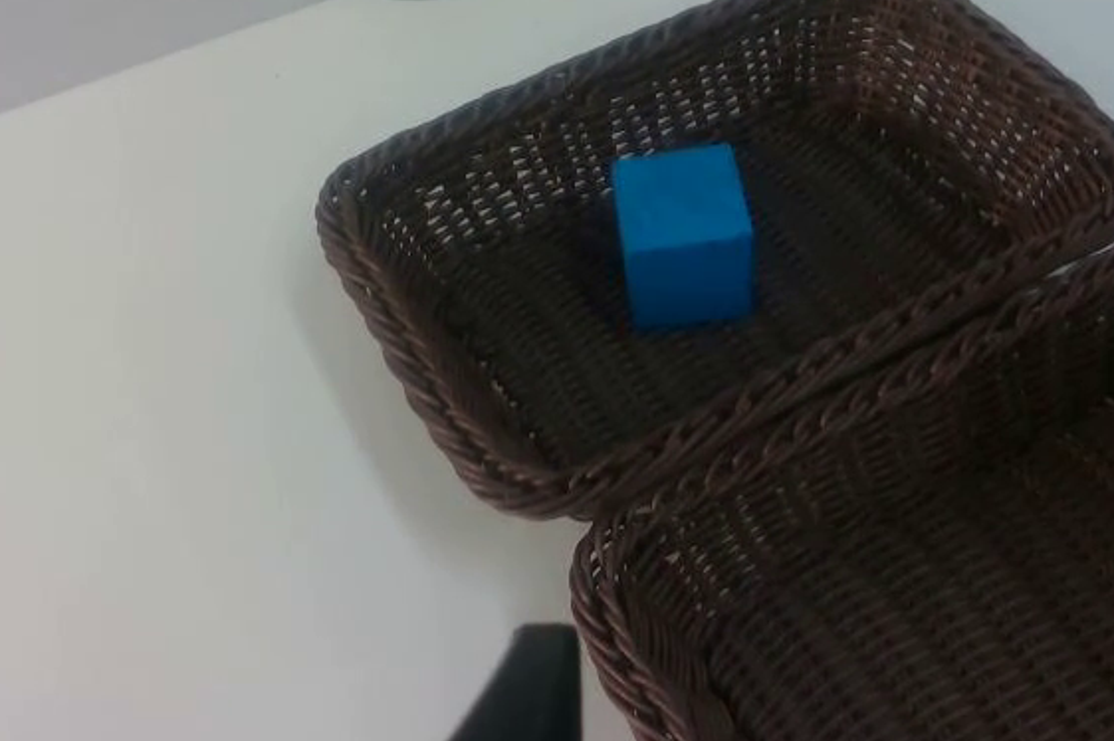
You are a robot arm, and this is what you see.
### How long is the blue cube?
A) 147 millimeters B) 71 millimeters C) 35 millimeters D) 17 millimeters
B)

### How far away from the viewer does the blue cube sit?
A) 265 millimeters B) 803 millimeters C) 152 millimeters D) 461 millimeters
D)

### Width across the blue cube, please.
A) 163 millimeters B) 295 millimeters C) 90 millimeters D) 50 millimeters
D)

